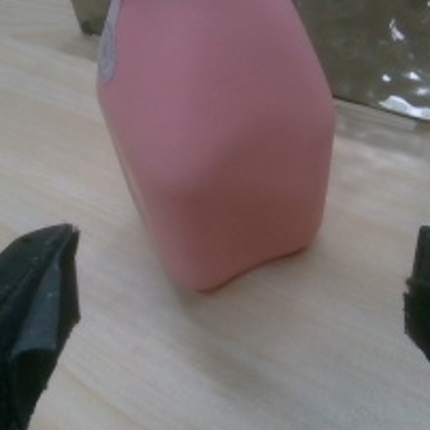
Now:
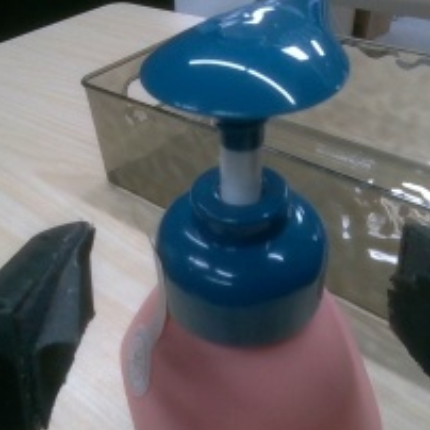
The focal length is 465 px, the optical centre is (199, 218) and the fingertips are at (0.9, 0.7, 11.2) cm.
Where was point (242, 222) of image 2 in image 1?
out of view
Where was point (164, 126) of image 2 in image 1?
out of view
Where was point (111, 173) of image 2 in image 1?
[85, 24]
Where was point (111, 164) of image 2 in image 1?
[86, 17]
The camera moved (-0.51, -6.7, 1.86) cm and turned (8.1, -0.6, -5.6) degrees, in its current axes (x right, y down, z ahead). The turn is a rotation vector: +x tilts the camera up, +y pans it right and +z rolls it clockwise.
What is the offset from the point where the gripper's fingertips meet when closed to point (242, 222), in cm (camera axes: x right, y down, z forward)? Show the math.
Same point in image 1: out of view, so can't triangulate
Estimated depth ≈ 8.6 cm
Right of the camera = (x - centre x) × depth / focal length = (242 - 199) × 8.6 / 465 = 0.8 cm
Down from the camera = (y - centre y) × depth / focal length = (222 - 218) × 8.6 / 465 = 0.1 cm
Offset = (right, down, depth) - fingertips = (0.8, 0.1, 8.6) - (0.9, 0.7, 11.2) = (-0.1, -0.6, -2.6) cm
Would closing now pinch that exact spot? maybe
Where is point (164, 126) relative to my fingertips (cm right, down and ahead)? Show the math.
Same point in image 1: out of view, so can't triangulate
Estimated depth ≈ 25.4 cm
Right of the camera = (x - centre x) × depth / focal length = (164 - 199) × 25.4 / 465 = -1.9 cm
Down from the camera = (y - centre y) × depth / focal length = (126 - 218) × 25.4 / 465 = -5.0 cm
Offset = (right, down, depth) - fingertips = (-1.9, -5.0, 25.4) - (0.9, 0.7, 11.2) = (-2.8, -5.7, 14.2) cm
Would closing now pinch that exact spot? no
